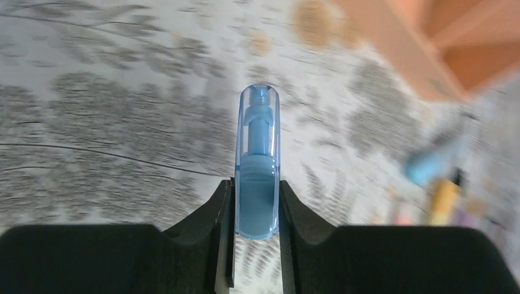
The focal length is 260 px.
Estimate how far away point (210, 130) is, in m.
0.173
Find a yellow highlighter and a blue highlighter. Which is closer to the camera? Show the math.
Yellow highlighter: pixel (446, 192), depth ≈ 30.9 cm
Blue highlighter: pixel (257, 159), depth ≈ 13.9 cm
Comparison: 13.9 < 30.9
Answer: blue highlighter
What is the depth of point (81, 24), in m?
0.132
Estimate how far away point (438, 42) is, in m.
0.212
